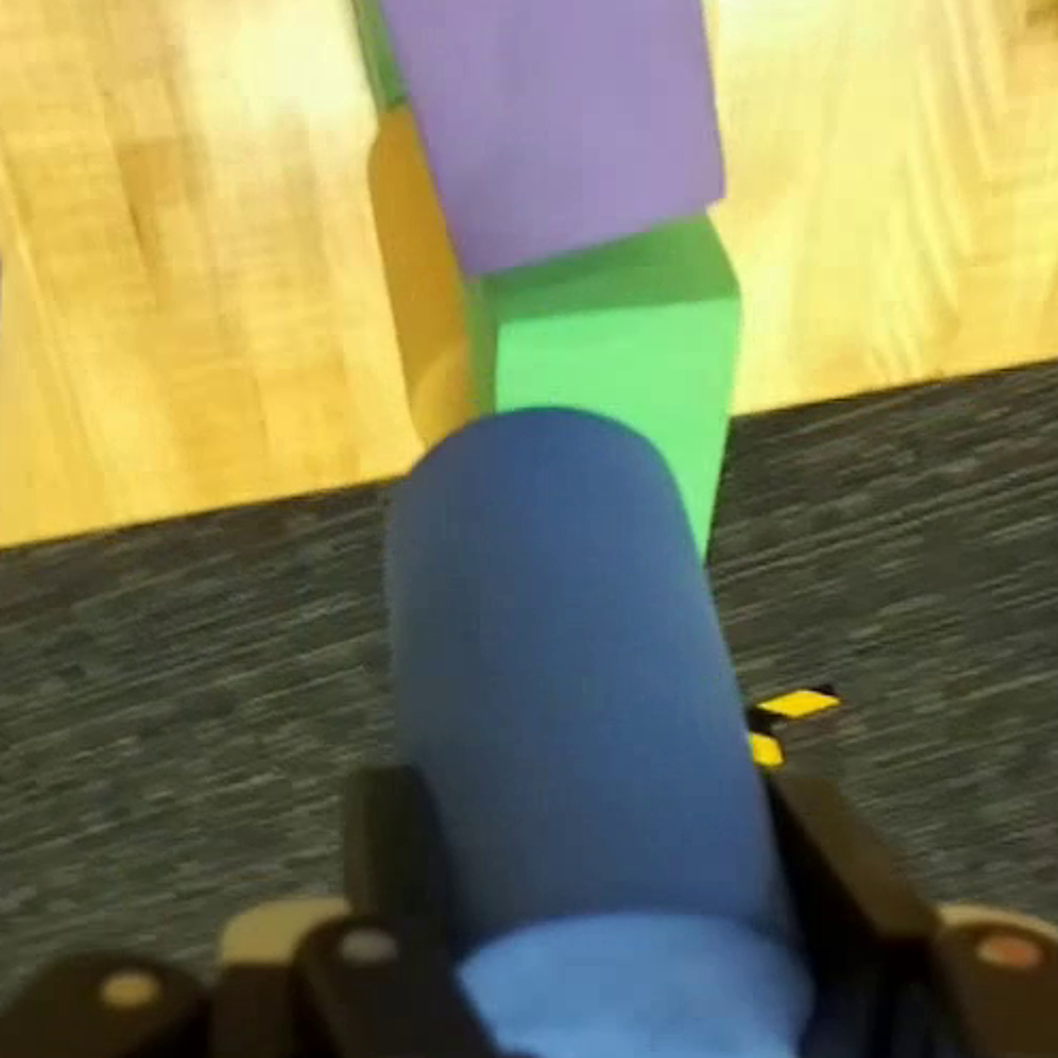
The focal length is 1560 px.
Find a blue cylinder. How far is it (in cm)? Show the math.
Location: (576, 670)
Edges: (436, 812), (746, 734)
Size in pixels = √((746 − 436)² + (812 − 734)²) = 320 px
Physical size ≈ 3.4 cm
Distance = focal length × physical size ÷ size in pixels = 1560 × 3.4 ÷ 320 = 16.6 cm
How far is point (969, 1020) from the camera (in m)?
0.12
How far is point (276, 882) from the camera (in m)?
2.75
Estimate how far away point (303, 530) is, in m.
2.08
